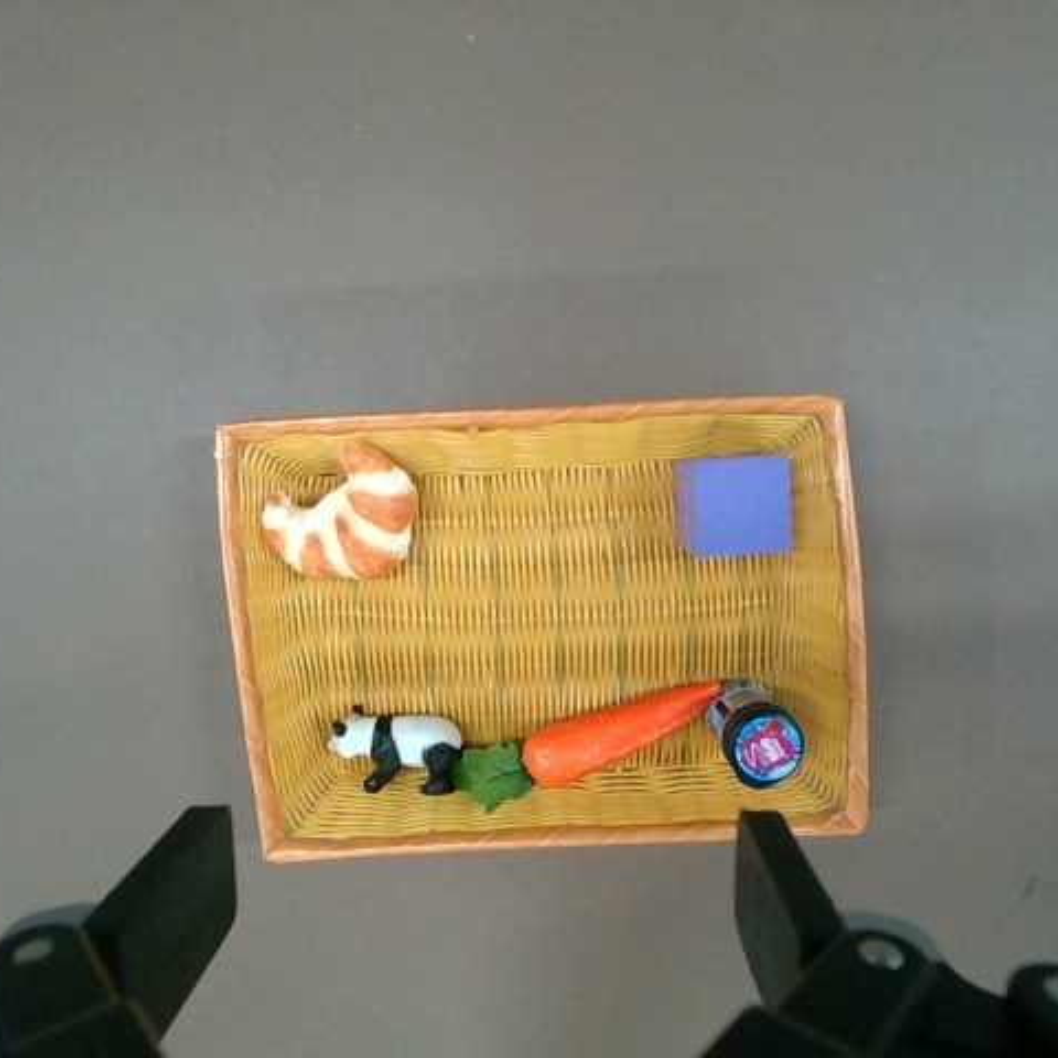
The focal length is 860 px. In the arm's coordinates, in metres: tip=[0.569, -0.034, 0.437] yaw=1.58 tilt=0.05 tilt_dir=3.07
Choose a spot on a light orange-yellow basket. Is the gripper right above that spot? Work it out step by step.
Light orange-yellow basket: pixel (547, 600)
Where the gripper would land: (522, 602)
Gap right in the picture: about 0.017 m
Gap up in the picture: about 0.001 m
Picture right, in the arm's axes = (cos(yaw), sin(yaw)) = (cos(1.58), sin(1.58)) = (-0.009, 1.000)
Picture up, in the arm's axes = (-sin(yaw), cos(yaw)) = (-1.000, -0.009)
Move = gap right * picture right + gap up * picture up = 0.017 * (-0.009, 1.000) + 0.001 * (-1.000, -0.009) = (-0.001, 0.017) m
Target = tip + move = (0.569, -0.034) + (-0.001, 0.017) = (0.568, -0.017) m
Length of the move = sqrt((-0.001)^2 + 0.017^2) = 0.017 m
Lined up (within 0.02 m)? 0.017 < 0.02, so yes
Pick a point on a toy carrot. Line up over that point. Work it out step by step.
Toy carrot: pixel (571, 748)
Where the gripper would land: (522, 602)
Gap right in the picture: about 0.032 m
Gap up in the picture: about -0.096 m
Picture right, in the arm's axes = (cos(yaw), sin(yaw)) = (cos(1.58), sin(1.58)) = (-0.009, 1.000)
Picture up, in the arm's axes = (-sin(yaw), cos(yaw)) = (-1.000, -0.009)
Move = gap right * picture right + gap up * picture up = 0.032 * (-0.009, 1.000) + (-0.096) * (-1.000, -0.009) = (0.096, 0.033) m
Target = tip + move = (0.569, -0.034) + (0.096, 0.033) = (0.665, -0.001) m
Length of the move = sqrt(0.096^2 + 0.033^2) = 0.102 m
Lined up to begin with (within 0.02 m)? 0.102 >= 0.02, so no
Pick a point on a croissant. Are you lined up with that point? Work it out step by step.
Croissant: pixel (358, 534)
Where the gripper would land: (522, 602)
Gap right in the picture: about -0.105 m
Gap up in the picture: about 0.051 m
Picture right, in the arm's axes = (cos(yaw), sin(yaw)) = (cos(1.58), sin(1.58)) = (-0.009, 1.000)
Picture up, in the arm's axes = (-sin(yaw), cos(yaw)) = (-1.000, -0.009)
Move = gap right * picture right + gap up * picture up = -0.105 * (-0.009, 1.000) + 0.051 * (-1.000, -0.009) = (-0.050, -0.105) m
Target = tip + move = (0.569, -0.034) + (-0.050, -0.105) = (0.519, -0.139) m
Length of the move = sqrt((-0.050)^2 + (-0.105)^2) = 0.116 m
Lined up (within 0.02 m)? 0.116 >= 0.02, so no
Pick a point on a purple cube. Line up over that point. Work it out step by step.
Purple cube: pixel (735, 497)
Where the gripper would land: (522, 602)
Gap right in the picture: about 0.135 m
Gap up in the picture: about 0.072 m
Picture right, in the arm's axes = (cos(yaw), sin(yaw)) = (cos(1.58), sin(1.58)) = (-0.009, 1.000)
Picture up, in the arm's axes = (-sin(yaw), cos(yaw)) = (-1.000, -0.009)
Move = gap right * picture right + gap up * picture up = 0.135 * (-0.009, 1.000) + 0.072 * (-1.000, -0.009) = (-0.073, 0.134) m
Target = tip + move = (0.569, -0.034) + (-0.073, 0.134) = (0.496, 0.100) m
Length of the move = sqrt((-0.073)^2 + 0.134^2) = 0.153 m
Lined up to begin with (within 0.02 m)? 0.153 >= 0.02, so no
